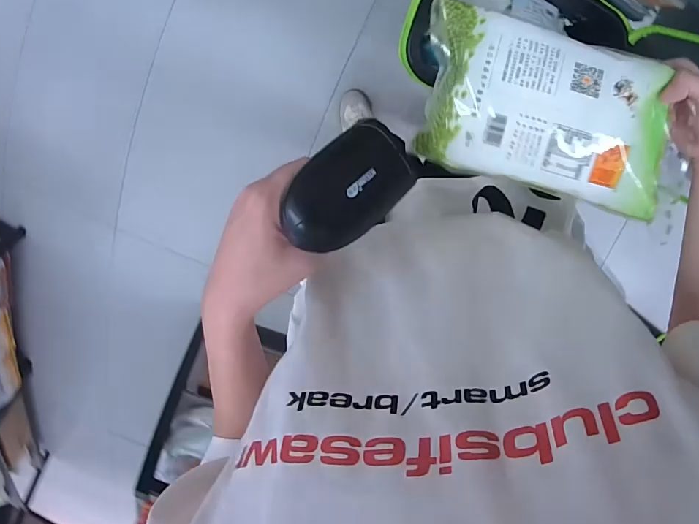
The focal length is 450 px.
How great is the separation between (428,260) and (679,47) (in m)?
1.027

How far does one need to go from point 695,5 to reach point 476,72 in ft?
2.410

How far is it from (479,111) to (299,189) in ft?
0.482

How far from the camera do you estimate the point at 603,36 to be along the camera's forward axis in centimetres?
89.3

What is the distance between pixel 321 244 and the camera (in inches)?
11.92

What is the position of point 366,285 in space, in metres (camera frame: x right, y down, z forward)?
(0.014, 0.019, 0.358)

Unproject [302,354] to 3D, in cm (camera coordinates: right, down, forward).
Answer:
(-3.5, 6.6, 31.2)

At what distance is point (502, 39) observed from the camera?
11.55 inches

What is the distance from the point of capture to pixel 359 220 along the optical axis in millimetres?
304

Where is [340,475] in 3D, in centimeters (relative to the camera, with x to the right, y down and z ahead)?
(-0.9, 11.6, 22.4)

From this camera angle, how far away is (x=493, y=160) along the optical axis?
328 millimetres

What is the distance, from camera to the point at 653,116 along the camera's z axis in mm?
292

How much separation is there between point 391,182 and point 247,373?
0.190m

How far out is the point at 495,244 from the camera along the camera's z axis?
354 millimetres

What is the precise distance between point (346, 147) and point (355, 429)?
18.2 cm

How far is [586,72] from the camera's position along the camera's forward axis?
10.91 inches

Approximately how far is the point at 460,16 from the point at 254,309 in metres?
0.276

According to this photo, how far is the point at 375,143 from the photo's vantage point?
30.1 cm
